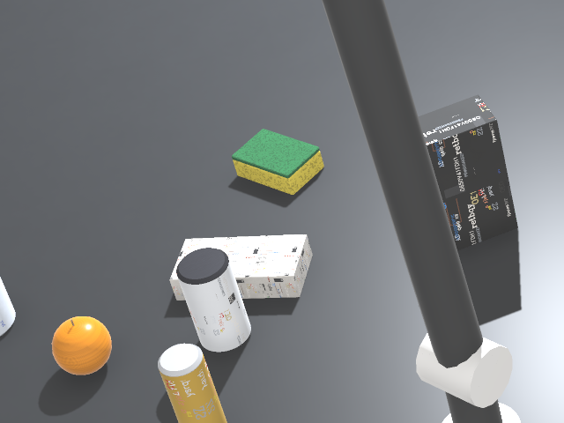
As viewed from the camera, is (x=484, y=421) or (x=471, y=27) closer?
(x=484, y=421)

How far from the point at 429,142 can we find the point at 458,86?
398 mm

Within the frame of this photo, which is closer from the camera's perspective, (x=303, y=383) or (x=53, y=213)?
(x=303, y=383)

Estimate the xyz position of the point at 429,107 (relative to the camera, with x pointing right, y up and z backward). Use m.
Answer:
(0.208, 0.147, -2.557)

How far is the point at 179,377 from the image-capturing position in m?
2.040

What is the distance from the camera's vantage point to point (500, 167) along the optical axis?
2.244 meters

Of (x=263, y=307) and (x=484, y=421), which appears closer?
(x=484, y=421)

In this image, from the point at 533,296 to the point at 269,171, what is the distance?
449 mm

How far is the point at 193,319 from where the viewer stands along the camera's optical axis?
2.234m

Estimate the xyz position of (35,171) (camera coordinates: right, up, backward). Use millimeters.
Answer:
(-361, 59, -2660)

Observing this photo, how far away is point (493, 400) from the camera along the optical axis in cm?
193.4

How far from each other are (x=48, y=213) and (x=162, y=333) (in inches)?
13.88

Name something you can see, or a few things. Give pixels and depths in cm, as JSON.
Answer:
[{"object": "can", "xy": [213, 300], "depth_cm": 219.4}, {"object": "box", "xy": [258, 263], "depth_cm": 231.2}]

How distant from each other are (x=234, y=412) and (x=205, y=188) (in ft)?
1.510

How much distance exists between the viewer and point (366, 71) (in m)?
1.656

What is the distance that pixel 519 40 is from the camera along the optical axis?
263.5 cm

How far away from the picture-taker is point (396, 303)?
7.374ft

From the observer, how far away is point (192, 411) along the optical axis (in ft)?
6.798
